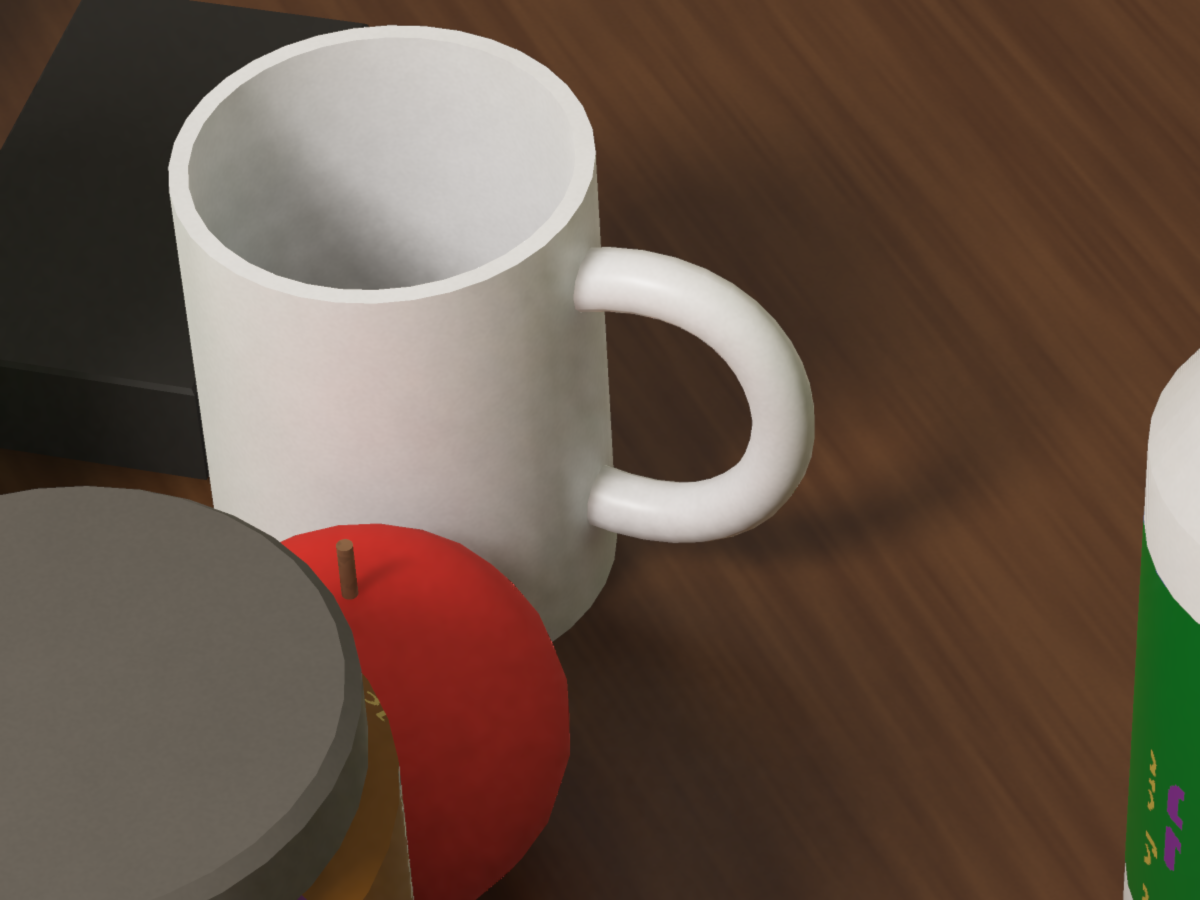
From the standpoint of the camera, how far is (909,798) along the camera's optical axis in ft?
2.391

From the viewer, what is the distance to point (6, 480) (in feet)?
2.590

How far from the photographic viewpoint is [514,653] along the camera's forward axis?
2.259 ft

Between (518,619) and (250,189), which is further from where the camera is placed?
(250,189)

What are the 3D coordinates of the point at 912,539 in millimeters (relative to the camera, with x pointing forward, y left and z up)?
(770, -52, -15)

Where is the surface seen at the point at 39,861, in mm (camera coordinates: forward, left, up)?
(568, 69, -50)

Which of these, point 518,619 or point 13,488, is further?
point 13,488

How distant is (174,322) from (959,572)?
139mm

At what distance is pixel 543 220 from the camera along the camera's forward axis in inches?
29.54

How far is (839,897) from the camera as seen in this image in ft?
2.345

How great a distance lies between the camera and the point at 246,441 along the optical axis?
726mm

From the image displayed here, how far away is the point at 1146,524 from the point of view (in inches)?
25.38

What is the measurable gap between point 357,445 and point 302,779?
14.5 cm

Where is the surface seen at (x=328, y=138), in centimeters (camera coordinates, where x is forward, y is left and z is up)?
(75.0, 4.4, 5.0)

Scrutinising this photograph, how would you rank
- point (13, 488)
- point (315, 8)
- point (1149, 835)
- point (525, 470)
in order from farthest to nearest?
1. point (315, 8)
2. point (13, 488)
3. point (525, 470)
4. point (1149, 835)

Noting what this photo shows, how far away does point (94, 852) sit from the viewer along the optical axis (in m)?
0.568

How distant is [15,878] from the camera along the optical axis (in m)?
0.566

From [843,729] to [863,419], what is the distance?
72 millimetres

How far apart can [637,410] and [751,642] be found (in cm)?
5.9

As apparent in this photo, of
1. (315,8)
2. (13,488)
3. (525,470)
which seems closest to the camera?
(525,470)

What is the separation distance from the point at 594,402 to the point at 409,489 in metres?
0.036

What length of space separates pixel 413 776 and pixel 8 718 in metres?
0.104

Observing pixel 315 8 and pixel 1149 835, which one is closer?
pixel 1149 835
